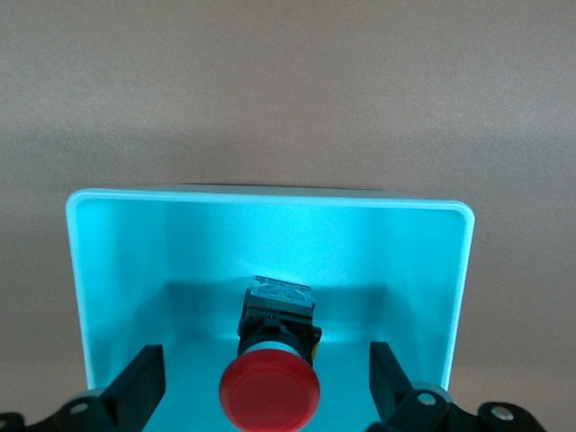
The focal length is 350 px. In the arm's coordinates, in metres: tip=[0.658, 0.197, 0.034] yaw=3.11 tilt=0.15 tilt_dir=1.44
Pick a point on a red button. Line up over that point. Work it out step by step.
Red button: at (270, 391)
Spot straight below the gripper: (268, 351)
Error right in the image ~ 0.004 m
Error up in the image ~ 0.010 m (as if seen from straight overhead; perspective puts the point's pixel below the landing spot)
Image right, in the arm's axes = (cos(yaw), sin(yaw)) = (cos(3.11), sin(3.11)) = (-1.000, 0.032)
Image up, in the arm's axes = (-sin(yaw), cos(yaw)) = (-0.032, -1.000)
Move = error right * image right + error up * image up = 0.004 * (-1.000, 0.032) + 0.010 * (-0.032, -1.000) = (-0.004, -0.010) m
New position = tip + move = (0.658, 0.197) + (-0.004, -0.010) = (0.654, 0.187) m
Length of the move = sqrt((-0.004)**2 + (-0.010)**2) = 0.011 m
Lined up before moving (within 0.02 m)? 0.011 < 0.02, so yes
